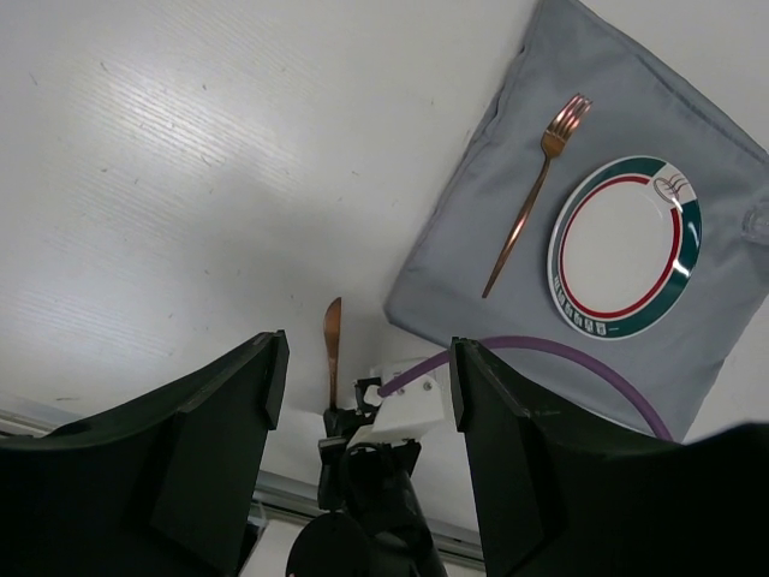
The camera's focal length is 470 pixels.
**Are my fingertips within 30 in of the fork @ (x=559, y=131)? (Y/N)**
Y

